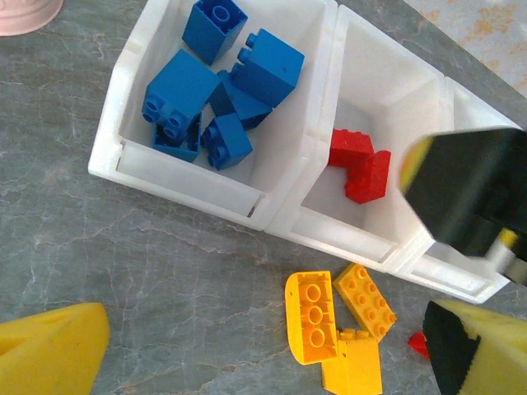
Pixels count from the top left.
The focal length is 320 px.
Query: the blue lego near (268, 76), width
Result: 4.5 cm.
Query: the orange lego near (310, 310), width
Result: 3.7 cm.
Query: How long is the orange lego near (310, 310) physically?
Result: 6.4 cm.
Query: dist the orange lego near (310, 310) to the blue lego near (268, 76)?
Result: 17.2 cm.
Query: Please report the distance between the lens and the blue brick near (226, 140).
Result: 23.0 cm.
